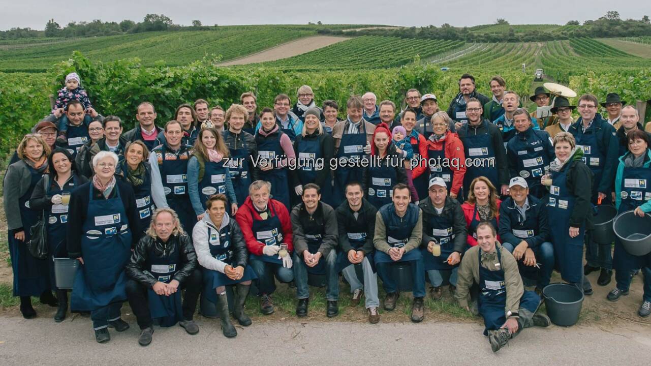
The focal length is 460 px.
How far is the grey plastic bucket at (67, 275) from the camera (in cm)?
456.2
